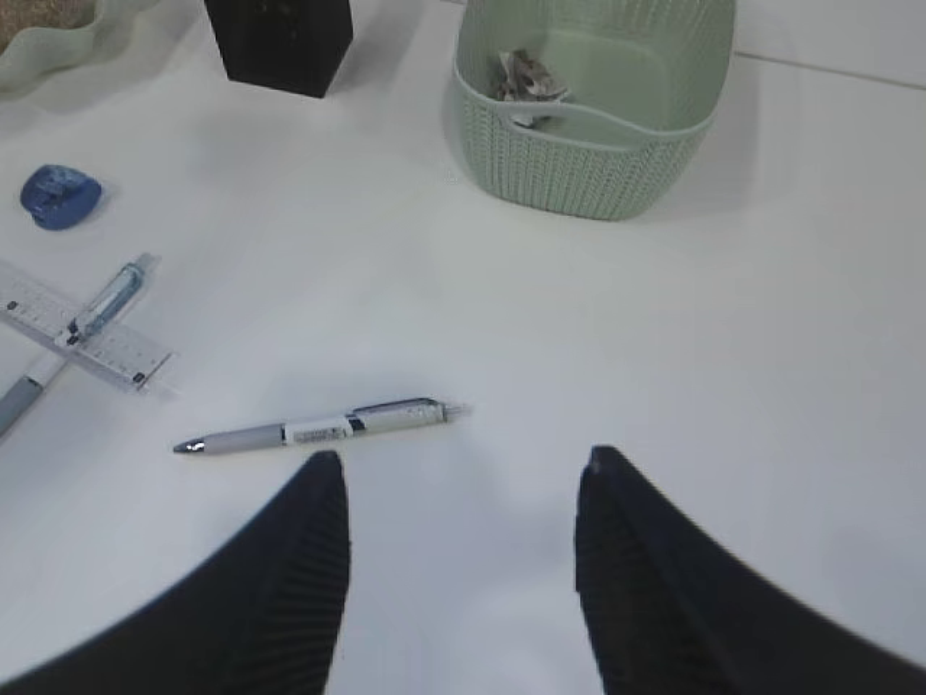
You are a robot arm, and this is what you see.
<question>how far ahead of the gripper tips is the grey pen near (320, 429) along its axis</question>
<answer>about 21.4 cm</answer>
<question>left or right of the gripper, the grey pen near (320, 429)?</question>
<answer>left</answer>
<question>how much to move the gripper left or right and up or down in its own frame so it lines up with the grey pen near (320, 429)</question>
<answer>left by 6.8 cm and down by 13.0 cm</answer>
